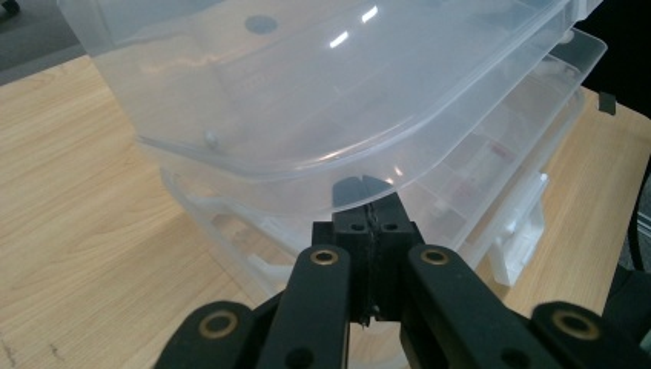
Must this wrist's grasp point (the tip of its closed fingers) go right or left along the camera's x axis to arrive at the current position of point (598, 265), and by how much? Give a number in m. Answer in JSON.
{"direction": "right", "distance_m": 0.242}

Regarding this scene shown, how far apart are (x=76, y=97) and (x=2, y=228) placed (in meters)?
0.163

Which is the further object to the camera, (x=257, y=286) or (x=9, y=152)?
(x=9, y=152)

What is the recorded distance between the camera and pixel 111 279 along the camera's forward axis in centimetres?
25.9

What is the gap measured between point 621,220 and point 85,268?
0.499 metres

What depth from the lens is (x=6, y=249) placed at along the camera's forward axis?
0.264 meters

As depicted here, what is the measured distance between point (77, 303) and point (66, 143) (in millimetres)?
170

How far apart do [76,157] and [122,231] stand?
0.338ft

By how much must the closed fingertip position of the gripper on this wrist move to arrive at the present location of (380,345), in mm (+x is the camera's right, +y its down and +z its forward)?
(32, 115, 139)

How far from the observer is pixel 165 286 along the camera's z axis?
10.22 inches

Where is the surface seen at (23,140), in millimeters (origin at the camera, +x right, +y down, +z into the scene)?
(-298, -44, 326)

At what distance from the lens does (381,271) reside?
0.082 m

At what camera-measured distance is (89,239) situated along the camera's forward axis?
27.6cm

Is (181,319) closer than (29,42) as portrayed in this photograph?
Yes

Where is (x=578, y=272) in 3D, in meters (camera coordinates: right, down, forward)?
(0.228, 0.079, 0.298)

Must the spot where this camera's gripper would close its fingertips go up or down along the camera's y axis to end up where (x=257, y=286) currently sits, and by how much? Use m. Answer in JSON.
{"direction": "down", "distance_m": 0.074}

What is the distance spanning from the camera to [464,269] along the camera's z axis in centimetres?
6.8

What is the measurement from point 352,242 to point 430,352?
29 mm

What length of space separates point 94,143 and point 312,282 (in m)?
0.358

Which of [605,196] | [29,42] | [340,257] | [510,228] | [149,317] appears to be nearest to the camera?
[340,257]

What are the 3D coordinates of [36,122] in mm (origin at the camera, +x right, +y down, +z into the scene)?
(-299, -65, 341)

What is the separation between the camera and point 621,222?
1.104ft

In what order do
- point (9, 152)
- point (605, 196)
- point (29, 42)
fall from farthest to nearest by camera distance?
1. point (29, 42)
2. point (605, 196)
3. point (9, 152)

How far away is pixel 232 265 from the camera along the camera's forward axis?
27.5 centimetres

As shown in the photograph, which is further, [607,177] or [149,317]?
[607,177]

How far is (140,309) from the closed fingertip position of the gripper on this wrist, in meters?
0.218

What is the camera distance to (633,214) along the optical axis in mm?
362
